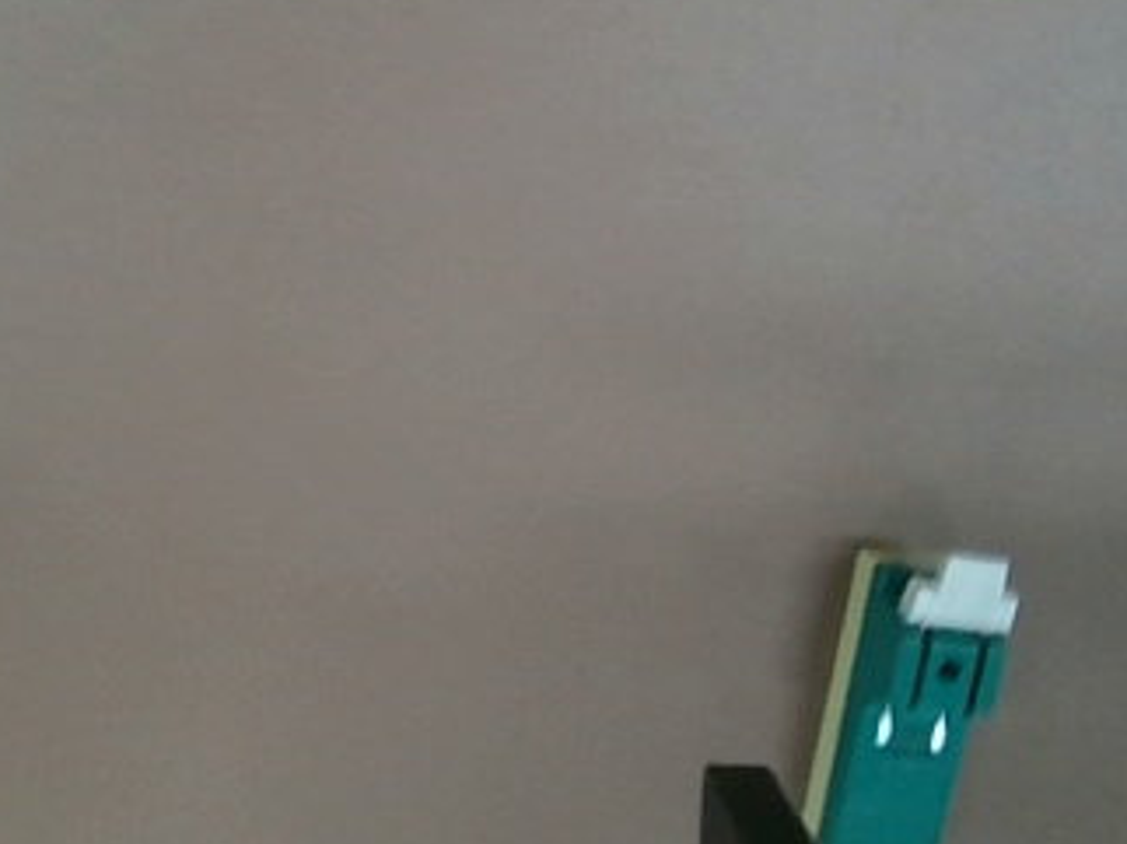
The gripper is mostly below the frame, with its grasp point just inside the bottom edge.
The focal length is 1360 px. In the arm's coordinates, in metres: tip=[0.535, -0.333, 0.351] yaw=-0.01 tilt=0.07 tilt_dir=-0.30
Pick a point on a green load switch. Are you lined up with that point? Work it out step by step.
Green load switch: pixel (929, 618)
Spot straight below the gripper: (299, 392)
Error right in the image ≈ 0.225 m
Error up in the image ≈ -0.082 m
Image right, in the arm's axes = (cos(yaw), sin(yaw)) = (cos(-0.01), sin(-0.01)) = (1.000, -0.010)
Image up, in the arm's axes = (-sin(yaw), cos(yaw)) = (0.010, 1.000)
Move = error right × image right + error up × image up = 0.225 × (1.000, -0.010) + (-0.082) × (0.010, 1.000) = (0.224, -0.084) m
Target = tip + move = (0.535, -0.333) + (0.224, -0.084) = (0.759, -0.417) m
Length of the move = √(0.224² + (-0.084)²) = 0.239 m
Lined up (within 0.02 m)? 0.239 ≥ 0.02, so no
